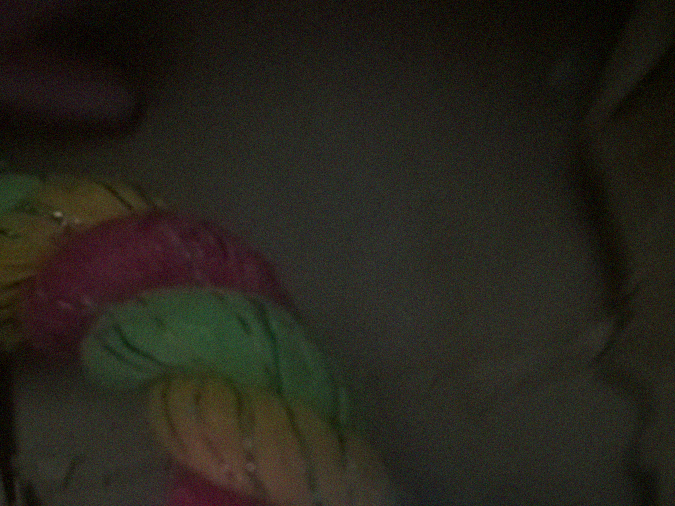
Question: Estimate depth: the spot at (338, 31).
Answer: I'd say 12.7 cm.

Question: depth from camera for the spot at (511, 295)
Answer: The spot at (511, 295) sits about 12.2 cm away.

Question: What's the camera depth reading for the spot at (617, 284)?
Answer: Approximately 12.2 cm.

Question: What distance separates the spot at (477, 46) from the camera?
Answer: I'd estimate 12.7 cm.

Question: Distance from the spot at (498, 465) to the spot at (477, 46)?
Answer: Looks like 7.0 cm.

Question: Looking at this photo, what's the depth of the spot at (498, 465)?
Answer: It's roughly 11.8 cm from the lens.

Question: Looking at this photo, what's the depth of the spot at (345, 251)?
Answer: About 12.1 cm from the camera.

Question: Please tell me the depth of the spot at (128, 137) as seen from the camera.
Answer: Approximately 12.1 cm.

